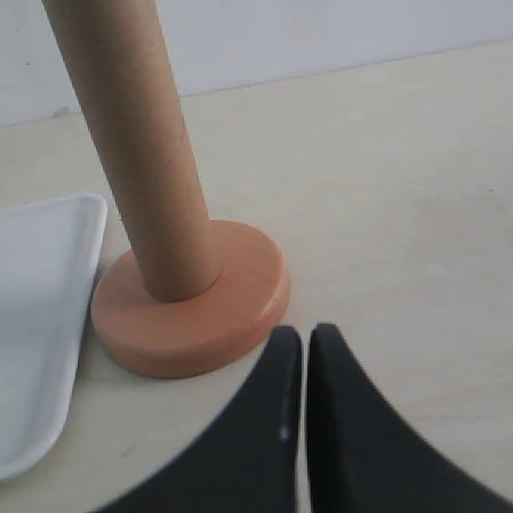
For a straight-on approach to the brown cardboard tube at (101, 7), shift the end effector 8.8 cm to the left and 7.1 cm up.
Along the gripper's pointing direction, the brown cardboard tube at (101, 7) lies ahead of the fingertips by 16.2 cm.
